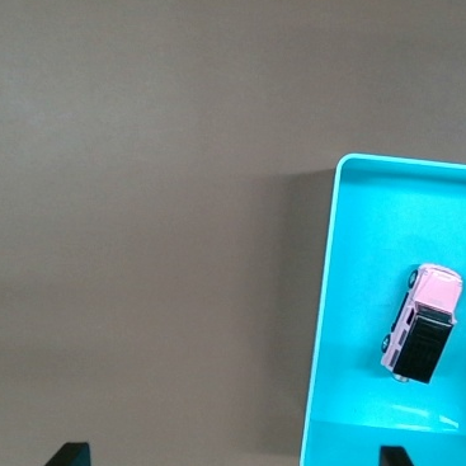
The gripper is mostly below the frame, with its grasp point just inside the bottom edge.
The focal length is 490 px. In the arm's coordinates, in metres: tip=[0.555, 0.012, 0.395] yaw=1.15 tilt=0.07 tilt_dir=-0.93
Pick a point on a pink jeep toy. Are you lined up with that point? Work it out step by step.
Pink jeep toy: at (426, 319)
Spot straight below the gripper: (271, 267)
Offset right in the image ≈ 0.162 m
Offset up in the image ≈ -0.048 m
Image right, in the arm's axes = (cos(yaw), sin(yaw)) = (cos(1.15), sin(1.15)) = (0.408, 0.913)
Image up, in the arm's axes = (-sin(yaw), cos(yaw)) = (-0.913, 0.408)
Move = offset right × image right + offset up × image up = 0.162 × (0.408, 0.913) + (-0.048) × (-0.913, 0.408) = (0.110, 0.128) m
Goal = tip + move = (0.555, 0.012) + (0.110, 0.128) = (0.665, 0.140) m
Length of the move = √(0.110² + 0.128²) = 0.169 m
Lined up (within 0.02 m)? 0.169 ≥ 0.02, so no
